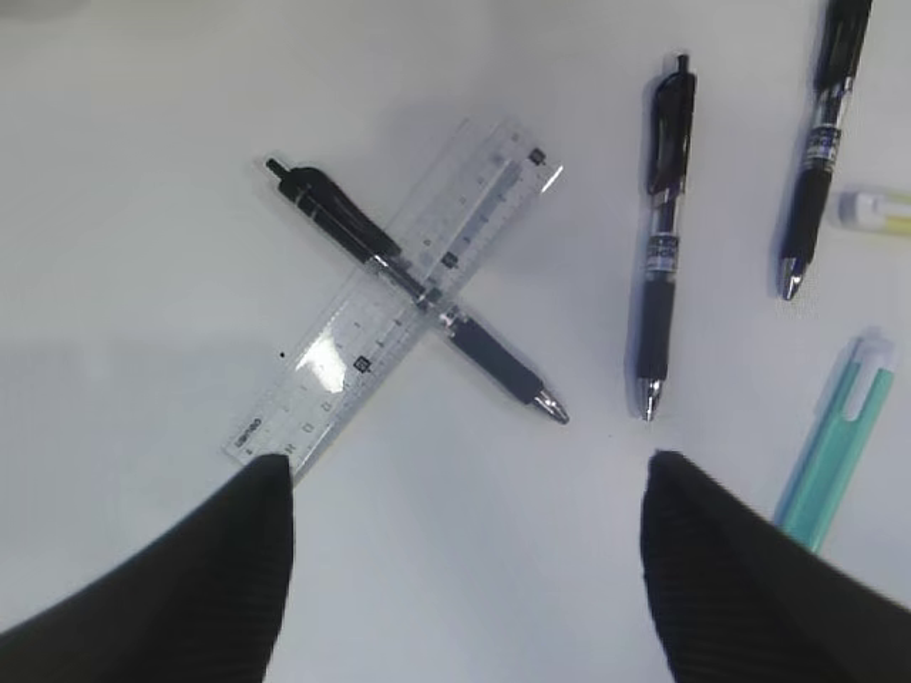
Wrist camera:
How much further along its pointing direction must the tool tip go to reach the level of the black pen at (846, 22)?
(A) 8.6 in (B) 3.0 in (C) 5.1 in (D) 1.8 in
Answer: (A)
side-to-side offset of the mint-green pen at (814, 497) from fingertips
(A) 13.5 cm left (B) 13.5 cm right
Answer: (B)
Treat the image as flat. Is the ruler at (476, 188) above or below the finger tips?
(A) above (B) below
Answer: (A)
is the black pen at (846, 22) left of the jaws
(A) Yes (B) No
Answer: (B)
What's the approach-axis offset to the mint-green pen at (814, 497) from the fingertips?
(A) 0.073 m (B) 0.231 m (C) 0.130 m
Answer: (C)
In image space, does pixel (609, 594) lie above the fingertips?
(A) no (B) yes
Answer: (A)
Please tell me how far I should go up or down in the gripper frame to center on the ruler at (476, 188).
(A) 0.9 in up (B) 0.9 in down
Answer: (A)
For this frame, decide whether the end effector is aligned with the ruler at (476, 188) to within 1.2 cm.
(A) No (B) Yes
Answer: (A)
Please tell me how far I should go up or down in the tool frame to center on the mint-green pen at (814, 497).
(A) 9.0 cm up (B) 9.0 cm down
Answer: (B)
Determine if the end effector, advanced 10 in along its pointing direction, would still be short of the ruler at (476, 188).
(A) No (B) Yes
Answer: (A)
